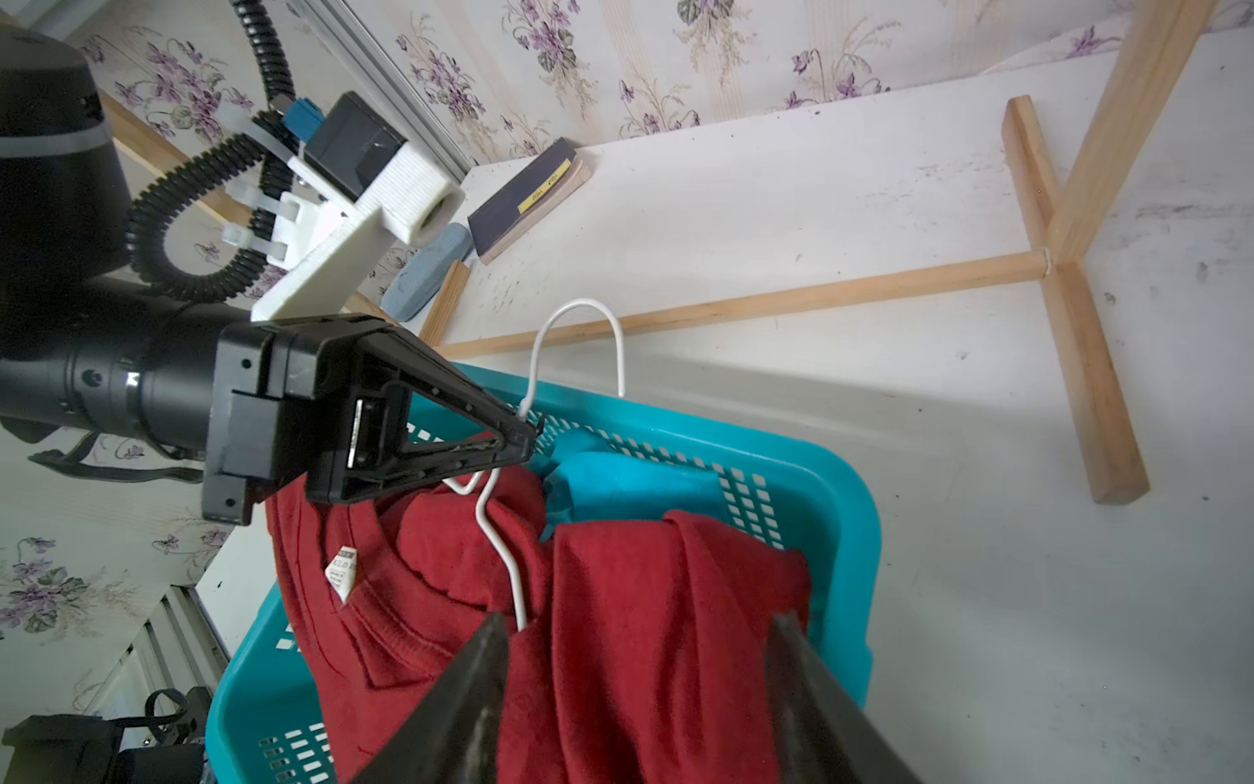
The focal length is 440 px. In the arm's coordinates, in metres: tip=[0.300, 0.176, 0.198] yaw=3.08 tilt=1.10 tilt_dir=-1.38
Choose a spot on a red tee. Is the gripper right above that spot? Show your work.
Red tee: at (631, 577)
Going straight down, the gripper lands at: (716, 659)
Offset right in the image: about -0.033 m
Offset up in the image: about 0.027 m
Image right, in the arm's axes = (cos(yaw), sin(yaw)) = (cos(3.08), sin(3.08)) = (-0.998, 0.062)
Image up, in the arm's axes = (-sin(yaw), cos(yaw)) = (-0.062, -0.998)
Move = offset right * image right + offset up * image up = -0.033 * (-0.998, 0.062) + 0.027 * (-0.062, -0.998) = (0.031, -0.029) m
Goal = tip + move = (0.300, 0.176) + (0.031, -0.029) = (0.331, 0.147) m
Distance to move = sqrt(0.031^2 + (-0.029)^2) = 0.042 m
Lined up (within 0.02 m)? 0.042 >= 0.02, so no
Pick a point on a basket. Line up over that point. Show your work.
Basket: at (841, 543)
Going straight down, the gripper lands at: (716, 659)
Offset right in the image: about 0.043 m
Offset up in the image: about 0.036 m
Image right, in the arm's axes = (cos(yaw), sin(yaw)) = (cos(3.08), sin(3.08)) = (-0.998, 0.062)
Image up, in the arm's axes = (-sin(yaw), cos(yaw)) = (-0.062, -0.998)
Move = offset right * image right + offset up * image up = 0.043 * (-0.998, 0.062) + 0.036 * (-0.062, -0.998) = (-0.045, -0.033) m
Goal = tip + move = (0.300, 0.176) + (-0.045, -0.033) = (0.255, 0.143) m
Distance to move = sqrt((-0.045)^2 + (-0.033)^2) = 0.056 m
Lined up to begin with (within 0.02 m)? 0.056 >= 0.02, so no
